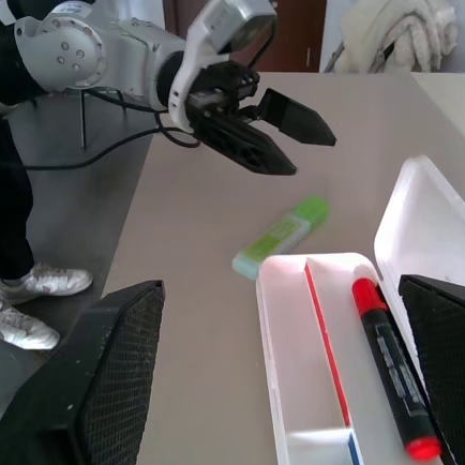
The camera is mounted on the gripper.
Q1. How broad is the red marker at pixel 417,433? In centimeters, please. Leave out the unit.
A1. 1.6

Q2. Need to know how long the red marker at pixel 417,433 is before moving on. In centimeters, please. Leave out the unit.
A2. 12.5

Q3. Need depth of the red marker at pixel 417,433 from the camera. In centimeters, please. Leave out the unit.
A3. 22.0

